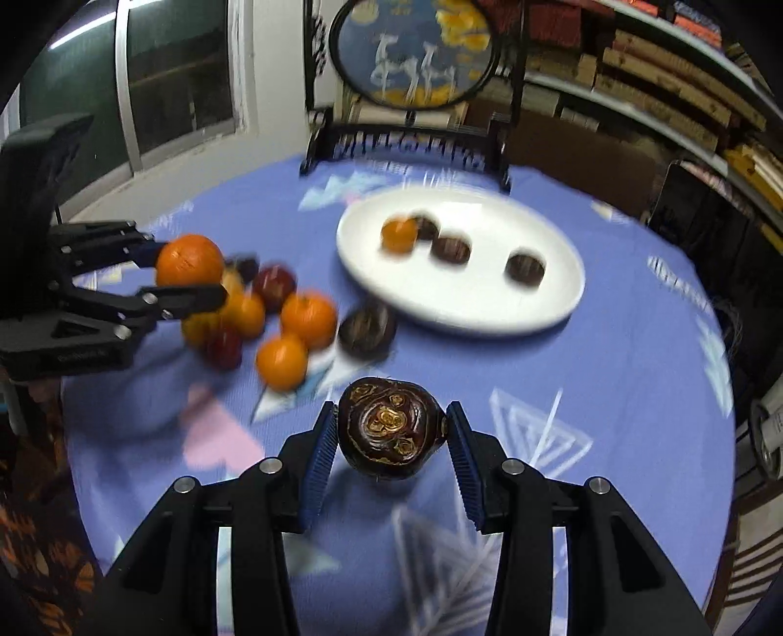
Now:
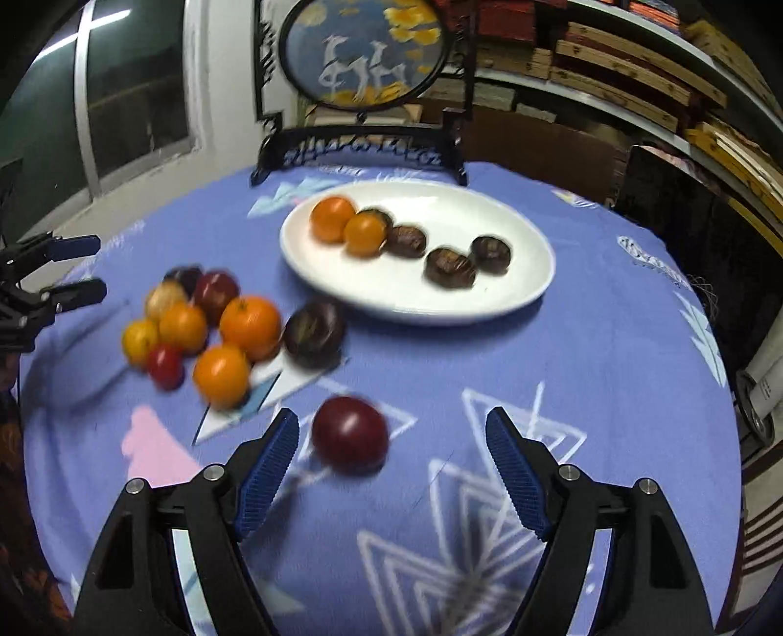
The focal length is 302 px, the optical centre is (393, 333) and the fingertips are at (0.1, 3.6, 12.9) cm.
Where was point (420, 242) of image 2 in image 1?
[464, 254]
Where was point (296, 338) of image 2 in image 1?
[351, 333]
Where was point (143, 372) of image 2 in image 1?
[202, 351]
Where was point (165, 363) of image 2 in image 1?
[226, 345]
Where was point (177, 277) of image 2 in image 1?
[235, 265]
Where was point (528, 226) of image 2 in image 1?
[564, 242]
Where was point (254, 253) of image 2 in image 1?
[306, 244]
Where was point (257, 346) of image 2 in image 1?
[315, 338]
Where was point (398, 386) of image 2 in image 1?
[437, 383]
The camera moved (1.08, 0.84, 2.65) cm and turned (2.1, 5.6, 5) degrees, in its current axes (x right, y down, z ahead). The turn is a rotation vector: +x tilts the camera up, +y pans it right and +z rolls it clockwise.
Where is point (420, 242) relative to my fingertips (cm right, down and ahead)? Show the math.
Same point in image 1: (464, 254)
Lens distortion: too large to triangulate
Depth ≈ 25.9 cm
Right of the camera ≈ 2.3 cm
Down from the camera ≈ -8.0 cm
From the fingertips = (right, down, depth) - fingertips = (2.3, -8.0, 25.9) - (0.1, 3.6, 12.9) = (2.2, -11.6, 13.0) cm
Between the fingers? no
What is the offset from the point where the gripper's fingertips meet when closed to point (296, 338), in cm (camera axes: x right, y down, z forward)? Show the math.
Same point in image 1: (351, 333)
Lens distortion: too large to triangulate
Depth ≈ 17.9 cm
Right of the camera ≈ -6.0 cm
Down from the camera ≈ 0.3 cm
From the fingertips = (right, down, depth) - fingertips = (-6.0, 0.3, 17.9) - (0.1, 3.6, 12.9) = (-6.1, -3.3, 5.0) cm
Between the fingers? no
